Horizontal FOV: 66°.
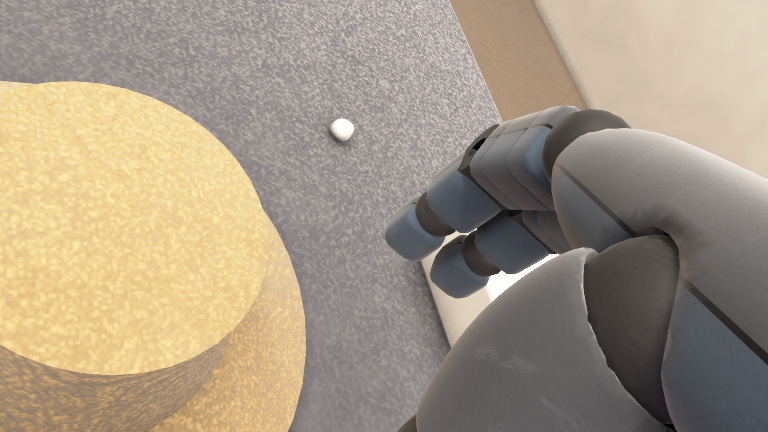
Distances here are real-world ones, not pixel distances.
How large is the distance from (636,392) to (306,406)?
0.38 m

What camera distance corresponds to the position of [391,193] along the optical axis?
1.895ft

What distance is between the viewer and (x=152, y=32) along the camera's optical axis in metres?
0.49

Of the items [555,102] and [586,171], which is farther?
[555,102]

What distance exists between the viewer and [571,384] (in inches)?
2.69

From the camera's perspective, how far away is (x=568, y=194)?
9.5 cm

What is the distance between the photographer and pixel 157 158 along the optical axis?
29.8 centimetres

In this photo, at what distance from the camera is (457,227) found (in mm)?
165

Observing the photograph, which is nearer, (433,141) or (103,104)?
(103,104)

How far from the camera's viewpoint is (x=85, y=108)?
0.943 feet

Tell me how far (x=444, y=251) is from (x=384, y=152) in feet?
1.39

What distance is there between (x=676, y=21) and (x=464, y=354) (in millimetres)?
3048

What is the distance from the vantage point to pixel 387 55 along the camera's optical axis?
690mm

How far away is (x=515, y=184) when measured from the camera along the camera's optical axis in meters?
0.13

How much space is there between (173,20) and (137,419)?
1.178 ft

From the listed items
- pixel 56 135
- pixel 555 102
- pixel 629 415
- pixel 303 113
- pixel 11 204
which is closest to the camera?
pixel 629 415

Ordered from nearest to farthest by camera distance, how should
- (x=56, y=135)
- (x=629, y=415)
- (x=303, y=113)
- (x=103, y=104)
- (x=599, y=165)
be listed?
(x=629, y=415) < (x=599, y=165) < (x=56, y=135) < (x=103, y=104) < (x=303, y=113)

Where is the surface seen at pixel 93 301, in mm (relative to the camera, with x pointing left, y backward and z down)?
(122, -247, 36)

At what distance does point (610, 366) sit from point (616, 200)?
0.03 m

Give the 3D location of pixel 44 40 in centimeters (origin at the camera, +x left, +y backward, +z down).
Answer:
(24.9, -43.0, -12.9)

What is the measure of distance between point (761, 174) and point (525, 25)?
131.1cm

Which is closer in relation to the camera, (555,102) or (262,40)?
(262,40)

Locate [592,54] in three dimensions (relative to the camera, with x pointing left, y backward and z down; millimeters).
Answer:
(-1061, -2990, -822)
